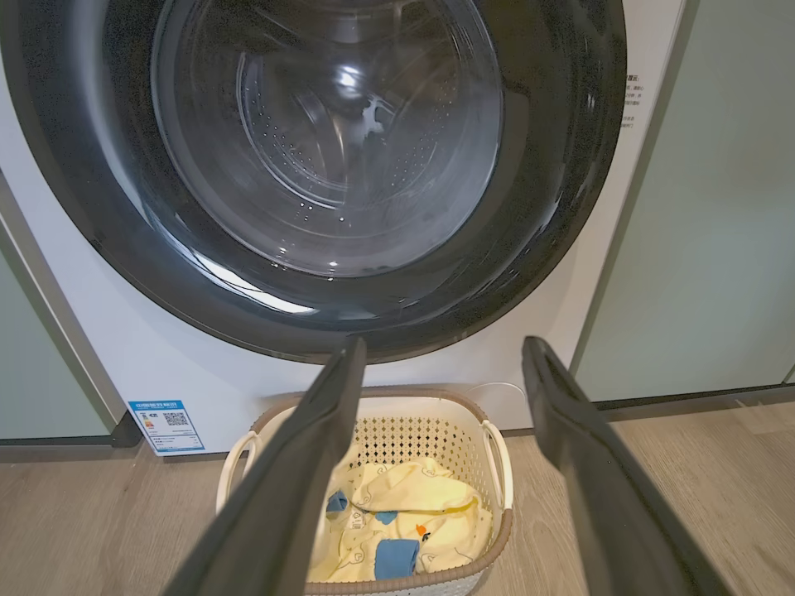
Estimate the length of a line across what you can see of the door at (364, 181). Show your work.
Physical size ≈ 45.9 cm
Opposite edges: (49, 181), (604, 181)
Size in the image = 604 − 49 = 555 px
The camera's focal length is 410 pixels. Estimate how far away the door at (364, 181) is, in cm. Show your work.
Depth = focal length × physical size / size in the image = 410 × 45.9 / 555 = 33.9 cm
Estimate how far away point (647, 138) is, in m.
0.393
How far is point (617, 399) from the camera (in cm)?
64.8
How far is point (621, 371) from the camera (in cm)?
59.9
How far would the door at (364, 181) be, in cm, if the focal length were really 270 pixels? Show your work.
Depth = focal length × physical size / size in the image = 270 × 45.9 / 555 = 22.3 cm
